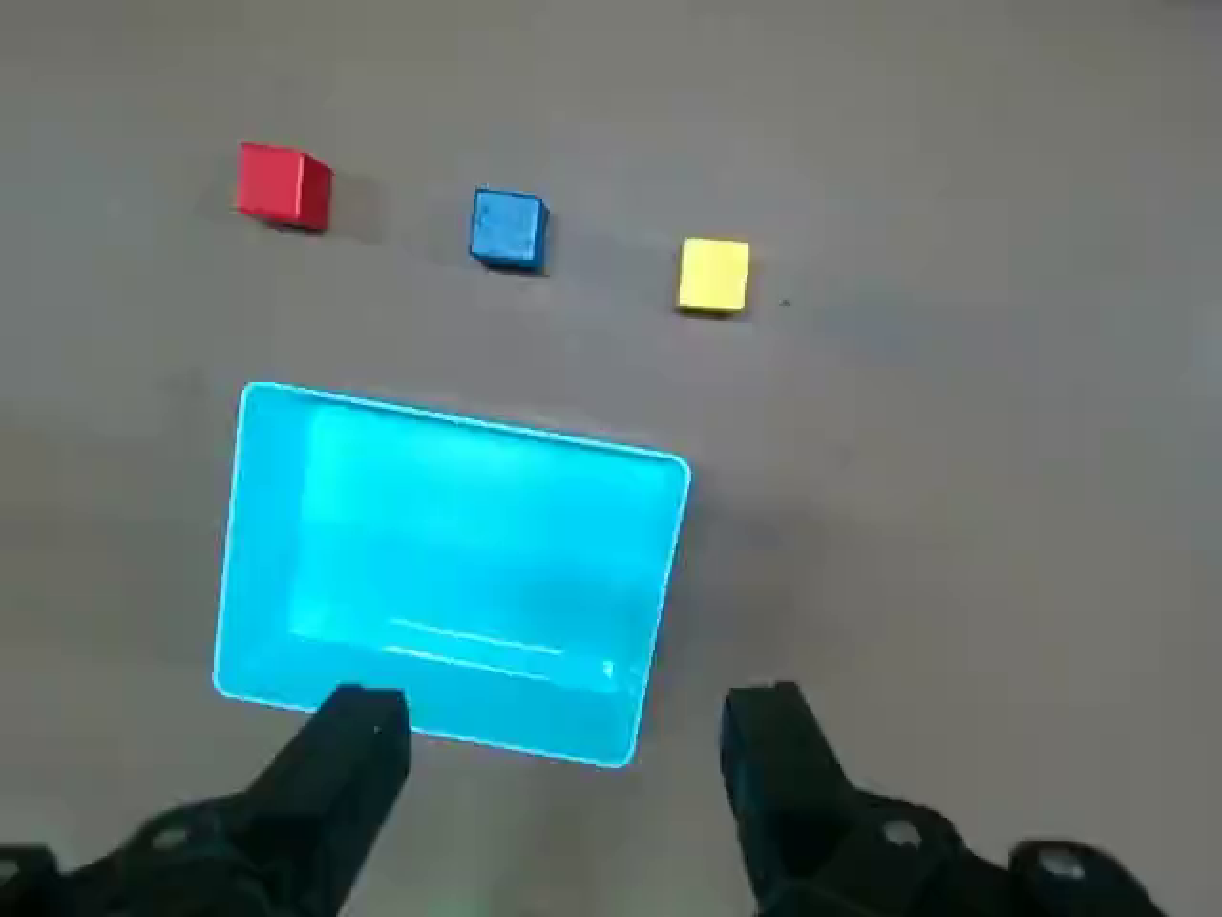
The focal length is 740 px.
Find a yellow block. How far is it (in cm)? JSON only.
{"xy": [711, 262], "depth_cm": 54.4}
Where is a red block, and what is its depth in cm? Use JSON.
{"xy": [281, 182], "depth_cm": 54.3}
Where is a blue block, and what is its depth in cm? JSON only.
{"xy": [506, 218], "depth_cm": 54.2}
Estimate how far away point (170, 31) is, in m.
0.572
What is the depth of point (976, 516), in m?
0.617
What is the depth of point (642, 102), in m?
0.573
